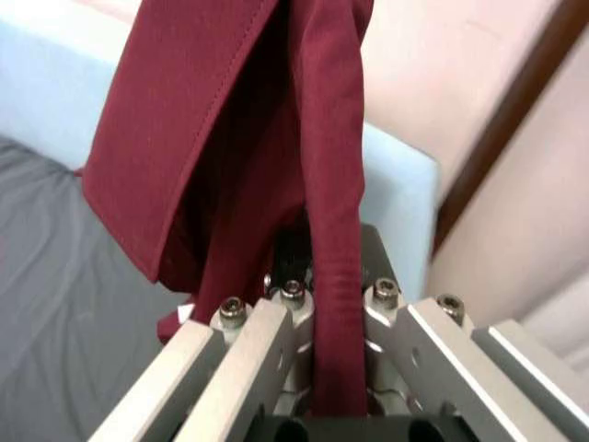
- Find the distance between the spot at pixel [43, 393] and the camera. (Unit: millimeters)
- Looks like 550 millimeters.
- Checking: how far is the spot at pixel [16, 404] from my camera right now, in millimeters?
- Roughly 551 millimeters from the viewpoint.
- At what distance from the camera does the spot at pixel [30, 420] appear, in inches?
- Depth: 21.6 inches.
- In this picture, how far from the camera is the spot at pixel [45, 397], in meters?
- It's 0.549 meters away.
